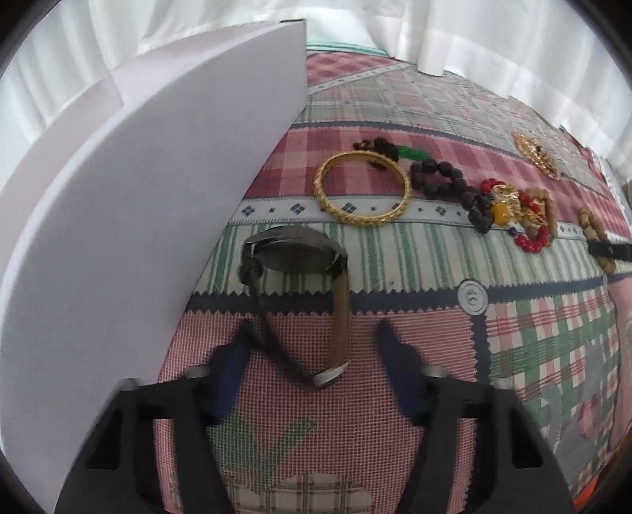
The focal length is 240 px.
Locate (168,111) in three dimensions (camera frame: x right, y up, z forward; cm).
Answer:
(-5.6, 5.8, 6.9)

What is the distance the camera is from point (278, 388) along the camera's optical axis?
10.4 centimetres

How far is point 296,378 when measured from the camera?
0.11 meters

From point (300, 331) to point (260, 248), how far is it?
1.76 inches

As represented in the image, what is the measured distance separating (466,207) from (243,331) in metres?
0.16

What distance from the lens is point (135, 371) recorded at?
0.08 meters

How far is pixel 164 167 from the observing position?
8.0 cm

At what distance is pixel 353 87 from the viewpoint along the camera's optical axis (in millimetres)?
237

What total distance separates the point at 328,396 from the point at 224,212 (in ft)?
0.38

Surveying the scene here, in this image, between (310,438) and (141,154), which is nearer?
(141,154)

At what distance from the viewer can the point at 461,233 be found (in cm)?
14.2

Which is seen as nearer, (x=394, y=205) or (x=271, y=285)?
(x=271, y=285)

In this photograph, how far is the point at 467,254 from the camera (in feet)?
0.44

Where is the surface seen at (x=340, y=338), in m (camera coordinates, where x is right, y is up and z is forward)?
(0.013, -0.037, 0.113)

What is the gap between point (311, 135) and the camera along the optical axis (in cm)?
18.7

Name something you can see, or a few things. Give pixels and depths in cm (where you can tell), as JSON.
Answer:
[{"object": "gold bangle", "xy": [362, 194]}, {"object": "white box wall", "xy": [157, 197], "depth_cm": 8.2}, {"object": "watch strap", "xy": [339, 316], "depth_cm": 11.7}, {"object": "dark wristwatch", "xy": [294, 257], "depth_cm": 11.5}, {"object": "patchwork cloth", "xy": [382, 448], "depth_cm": 8.9}]

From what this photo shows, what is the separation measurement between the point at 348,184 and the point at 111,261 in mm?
145

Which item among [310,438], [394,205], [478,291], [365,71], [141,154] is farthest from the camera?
[365,71]
